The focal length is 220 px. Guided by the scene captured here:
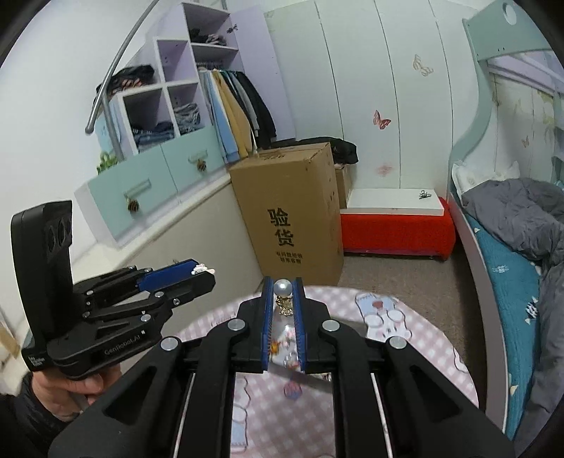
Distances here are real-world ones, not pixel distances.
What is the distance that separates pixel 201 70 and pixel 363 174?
4.149ft

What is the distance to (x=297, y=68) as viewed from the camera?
3.856ft

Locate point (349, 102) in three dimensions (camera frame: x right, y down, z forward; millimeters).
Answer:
(446, -830, 1196)

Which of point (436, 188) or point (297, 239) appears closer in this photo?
point (297, 239)

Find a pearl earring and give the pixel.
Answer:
(283, 288)

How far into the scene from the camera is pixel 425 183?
4.131ft

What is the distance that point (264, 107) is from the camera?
1.266 meters

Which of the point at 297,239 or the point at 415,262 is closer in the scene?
the point at 297,239

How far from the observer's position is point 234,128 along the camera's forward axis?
1072mm

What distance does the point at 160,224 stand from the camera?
766 mm

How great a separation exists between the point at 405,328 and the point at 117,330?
36.4 cm

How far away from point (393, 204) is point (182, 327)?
4.312 feet

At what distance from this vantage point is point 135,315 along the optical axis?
10.9 cm

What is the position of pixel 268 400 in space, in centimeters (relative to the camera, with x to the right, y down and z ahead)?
(-1.8, 24.6, 24.3)

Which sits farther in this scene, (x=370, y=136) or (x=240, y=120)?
(x=370, y=136)

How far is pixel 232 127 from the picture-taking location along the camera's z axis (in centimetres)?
106.7

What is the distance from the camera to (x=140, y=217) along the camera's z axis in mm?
733

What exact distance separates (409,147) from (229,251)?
1297mm
